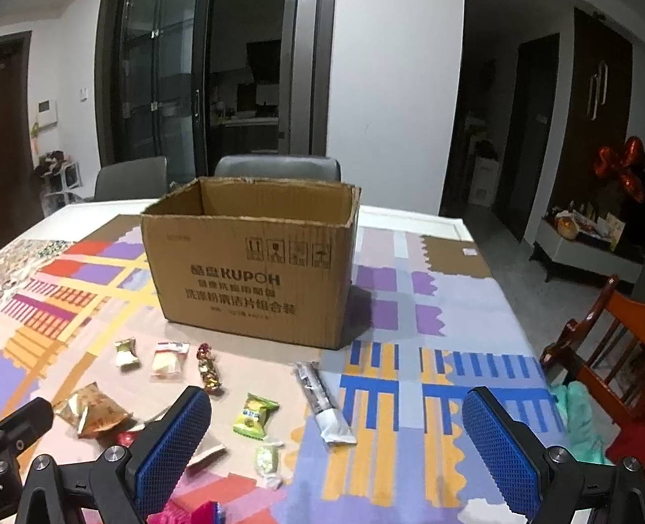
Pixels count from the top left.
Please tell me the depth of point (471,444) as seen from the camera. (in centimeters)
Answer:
That's 23 cm.
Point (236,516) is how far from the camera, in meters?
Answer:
0.17 m from the camera.
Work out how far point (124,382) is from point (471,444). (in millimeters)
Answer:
Just about 371 mm.
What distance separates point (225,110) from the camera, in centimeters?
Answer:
350 cm from the camera.
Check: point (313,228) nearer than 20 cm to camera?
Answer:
nope
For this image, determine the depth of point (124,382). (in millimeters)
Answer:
Depth: 275 mm.
